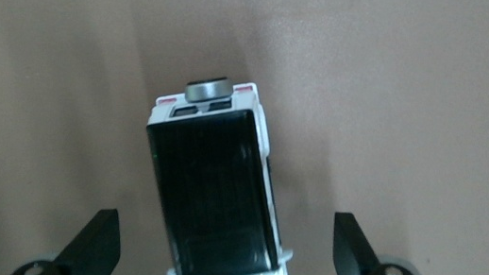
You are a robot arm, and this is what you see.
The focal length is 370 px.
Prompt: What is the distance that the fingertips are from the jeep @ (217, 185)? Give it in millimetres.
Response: Roughly 35 mm

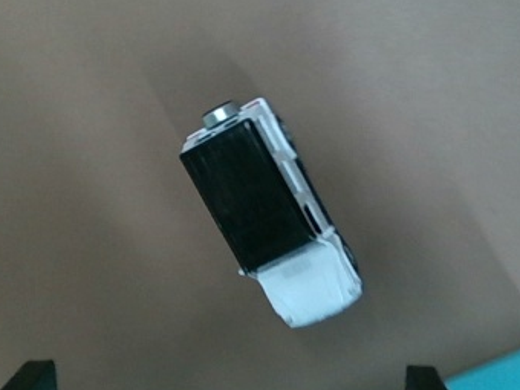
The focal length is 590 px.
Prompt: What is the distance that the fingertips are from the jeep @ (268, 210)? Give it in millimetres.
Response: Roughly 132 mm

